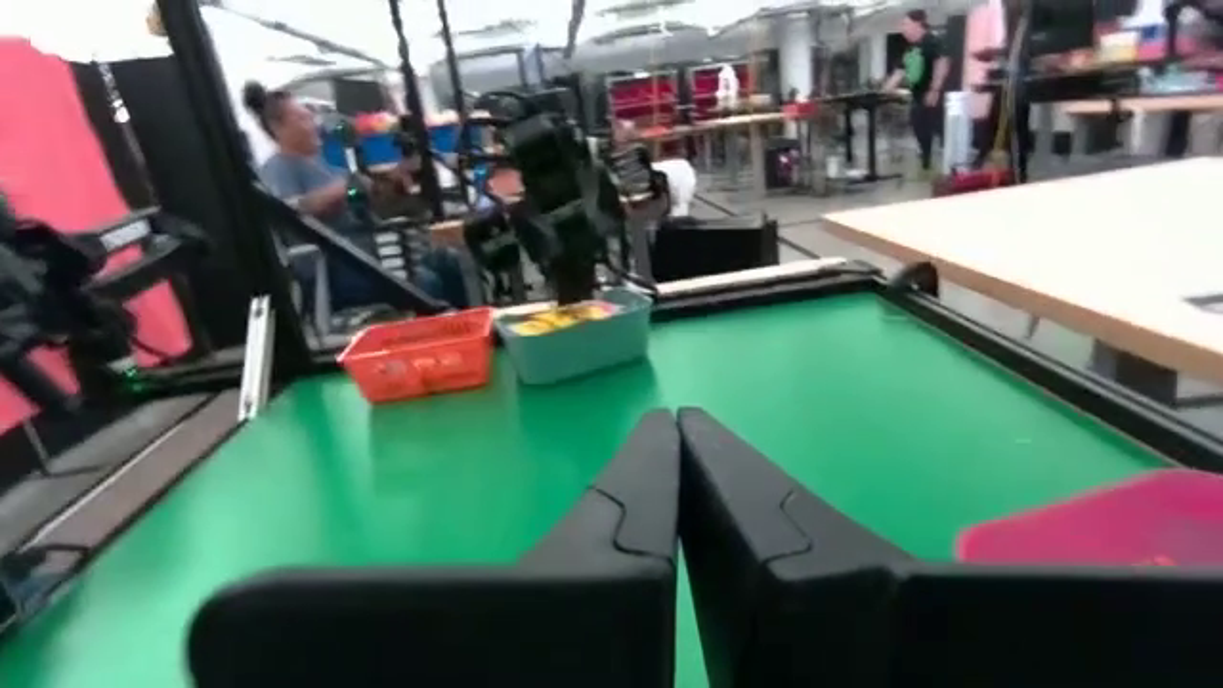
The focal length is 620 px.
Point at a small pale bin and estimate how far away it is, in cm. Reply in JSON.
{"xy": [581, 348], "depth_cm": 66.4}
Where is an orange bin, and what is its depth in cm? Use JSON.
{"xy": [423, 364], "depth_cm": 68.7}
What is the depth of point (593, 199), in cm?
57.5
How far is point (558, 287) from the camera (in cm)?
72.3
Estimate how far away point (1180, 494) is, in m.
0.26
